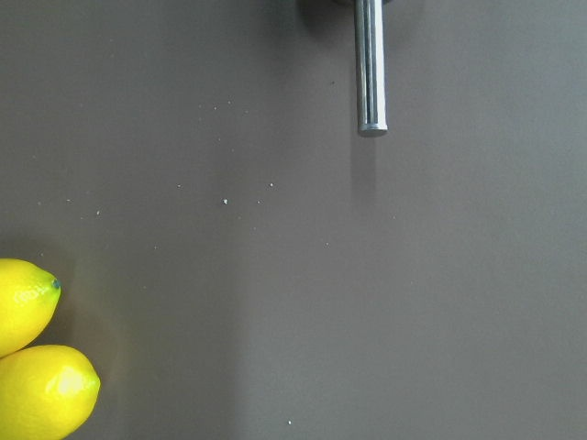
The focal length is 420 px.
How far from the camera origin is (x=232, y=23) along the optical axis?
321 millimetres

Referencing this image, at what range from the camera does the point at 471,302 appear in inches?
12.63

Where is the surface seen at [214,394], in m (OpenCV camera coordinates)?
(-0.062, 0.135, 0.325)

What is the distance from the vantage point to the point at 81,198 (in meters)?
0.324

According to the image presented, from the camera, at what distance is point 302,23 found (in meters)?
0.320

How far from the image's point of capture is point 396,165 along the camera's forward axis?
1.051 ft

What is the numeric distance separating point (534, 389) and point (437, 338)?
0.083 meters

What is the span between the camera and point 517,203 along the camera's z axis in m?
0.319

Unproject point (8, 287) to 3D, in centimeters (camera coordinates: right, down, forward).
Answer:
(-18.7, 4.5, 27.6)

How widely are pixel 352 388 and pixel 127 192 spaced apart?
228 mm

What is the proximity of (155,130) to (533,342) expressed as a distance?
0.329 metres

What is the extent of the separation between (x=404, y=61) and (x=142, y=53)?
0.652 feet

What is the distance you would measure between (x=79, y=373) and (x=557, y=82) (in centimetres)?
40.0

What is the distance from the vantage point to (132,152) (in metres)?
0.323

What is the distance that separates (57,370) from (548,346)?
351 mm

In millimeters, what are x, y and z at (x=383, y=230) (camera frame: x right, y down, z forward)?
(68, 9, 321)

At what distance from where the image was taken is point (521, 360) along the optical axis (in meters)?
0.321

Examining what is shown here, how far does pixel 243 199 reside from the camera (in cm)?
32.3
